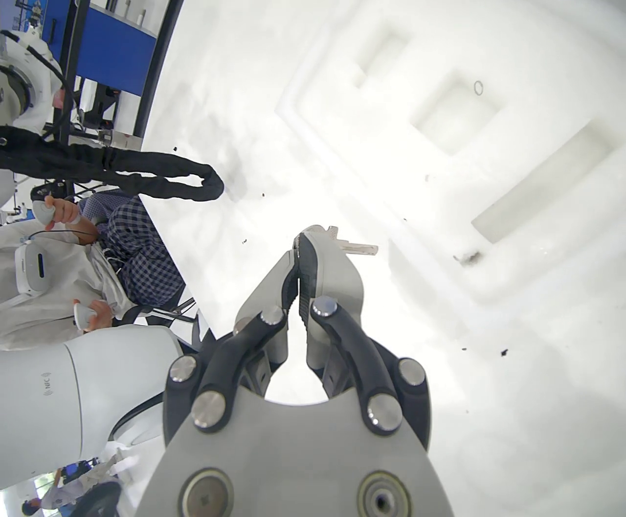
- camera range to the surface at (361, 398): 61 millimetres
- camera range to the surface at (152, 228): 680 millimetres
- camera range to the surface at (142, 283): 813 millimetres
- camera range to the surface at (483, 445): 201 millimetres
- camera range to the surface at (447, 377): 218 millimetres
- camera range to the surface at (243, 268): 392 millimetres
